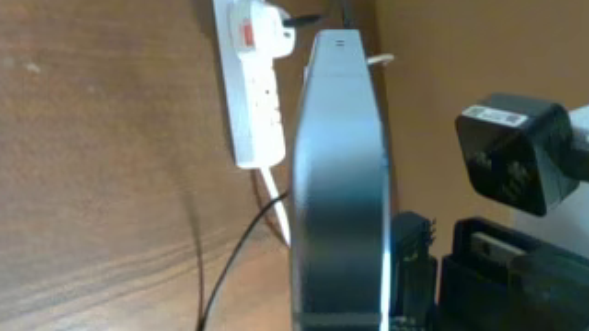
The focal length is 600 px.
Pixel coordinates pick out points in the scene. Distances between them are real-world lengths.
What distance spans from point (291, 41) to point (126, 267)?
0.859 ft

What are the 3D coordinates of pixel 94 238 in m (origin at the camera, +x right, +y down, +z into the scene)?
(-0.137, 0.050, 0.425)

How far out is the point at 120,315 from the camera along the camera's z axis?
0.438 metres

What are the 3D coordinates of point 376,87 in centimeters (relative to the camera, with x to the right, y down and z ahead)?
(12.7, -12.0, 91.4)

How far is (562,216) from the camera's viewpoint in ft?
0.814

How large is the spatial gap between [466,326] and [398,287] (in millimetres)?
37

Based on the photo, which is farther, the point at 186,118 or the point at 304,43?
the point at 304,43

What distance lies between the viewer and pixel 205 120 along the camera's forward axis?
0.543 metres

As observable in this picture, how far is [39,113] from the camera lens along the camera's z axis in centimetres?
39.6

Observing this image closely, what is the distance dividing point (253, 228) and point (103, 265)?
0.185m

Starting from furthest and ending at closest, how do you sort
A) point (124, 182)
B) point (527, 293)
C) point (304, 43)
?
1. point (304, 43)
2. point (124, 182)
3. point (527, 293)

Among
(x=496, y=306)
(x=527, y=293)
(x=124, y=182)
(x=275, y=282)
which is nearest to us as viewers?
(x=527, y=293)

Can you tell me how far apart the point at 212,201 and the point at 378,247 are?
0.486m

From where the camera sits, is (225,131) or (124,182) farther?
(225,131)

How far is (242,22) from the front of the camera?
21.35 inches

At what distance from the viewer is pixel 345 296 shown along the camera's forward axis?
62 millimetres

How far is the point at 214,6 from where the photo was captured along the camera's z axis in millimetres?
568

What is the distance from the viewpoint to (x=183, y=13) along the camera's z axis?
52.9cm

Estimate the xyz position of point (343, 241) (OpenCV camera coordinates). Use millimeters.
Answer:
(5, 8, 61)

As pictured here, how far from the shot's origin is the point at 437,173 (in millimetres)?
927

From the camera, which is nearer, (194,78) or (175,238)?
(175,238)

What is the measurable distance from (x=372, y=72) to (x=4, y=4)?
23.37 inches

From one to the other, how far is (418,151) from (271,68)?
0.405 m
